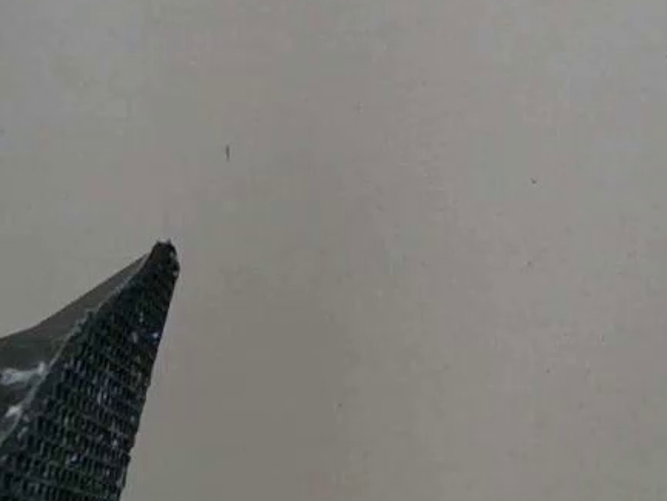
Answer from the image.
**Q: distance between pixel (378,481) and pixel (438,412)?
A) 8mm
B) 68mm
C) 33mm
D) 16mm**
B)

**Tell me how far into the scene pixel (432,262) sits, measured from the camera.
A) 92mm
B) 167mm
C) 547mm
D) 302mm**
C)

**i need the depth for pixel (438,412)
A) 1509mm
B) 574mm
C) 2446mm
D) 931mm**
B)

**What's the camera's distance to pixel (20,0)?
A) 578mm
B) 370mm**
A)

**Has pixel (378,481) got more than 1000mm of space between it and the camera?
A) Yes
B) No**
B)

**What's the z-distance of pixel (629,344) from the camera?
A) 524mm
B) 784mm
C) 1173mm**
A)

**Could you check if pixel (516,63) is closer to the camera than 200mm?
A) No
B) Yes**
A)

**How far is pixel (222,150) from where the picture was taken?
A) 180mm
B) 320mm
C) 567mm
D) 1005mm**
C)

